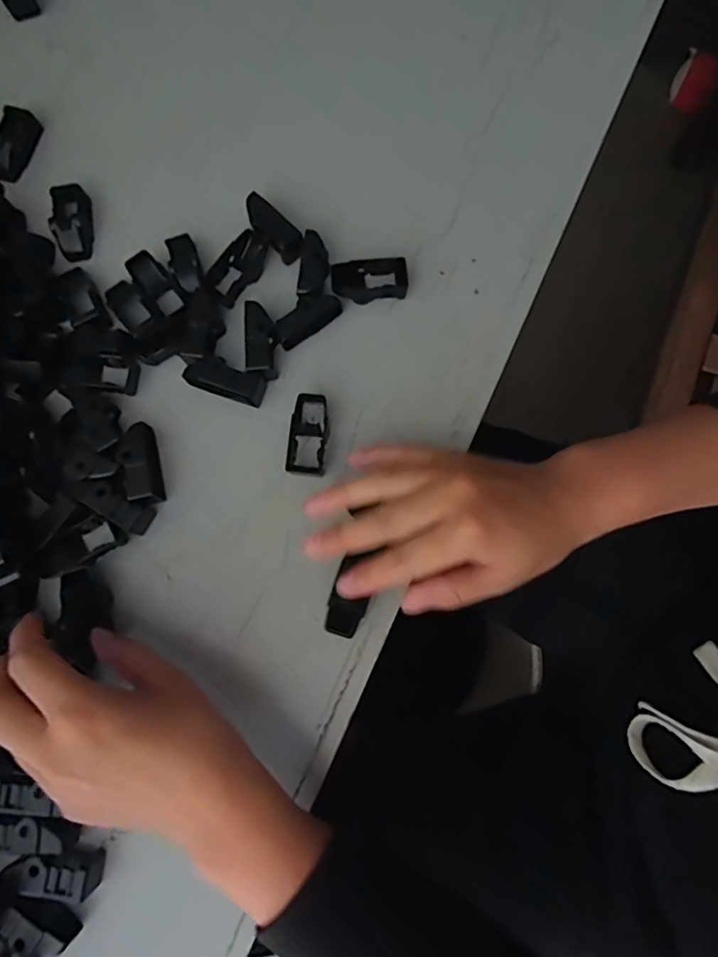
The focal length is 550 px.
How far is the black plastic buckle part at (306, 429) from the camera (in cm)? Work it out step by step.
Opposite edges: (313, 394), (303, 474)
Physical size ≈ 5.1 cm
Apparent size = √((313 − 303)² + (474 − 394)²) = 81 px
Depth = focal length × physical size / apparent size = 550 × 5.1 / 81 = 34.6 cm
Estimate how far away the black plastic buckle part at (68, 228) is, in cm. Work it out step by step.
Opposite edges: (68, 184), (74, 263)
Physical size ≈ 5.5 cm
Apparent size = √((74 − 68)² + (263 − 184)²) = 79 px
Depth = focal length × physical size / apparent size = 550 × 5.5 / 79 = 38.3 cm
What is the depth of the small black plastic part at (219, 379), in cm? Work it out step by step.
Opposite edges: (187, 365), (265, 393)
Physical size ≈ 5.3 cm
Apparent size = √((265 − 187)² + (393 − 365)²) = 83 px
Depth = focal length × physical size / apparent size = 550 × 5.3 / 83 = 35.1 cm
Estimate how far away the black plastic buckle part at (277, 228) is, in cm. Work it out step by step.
Opposite edges: (247, 197), (300, 255)
Physical size ≈ 5.3 cm
Apparent size = √((300 − 247)² + (255 − 197)²) = 79 px
Depth = focal length × physical size / apparent size = 550 × 5.3 / 79 = 36.9 cm
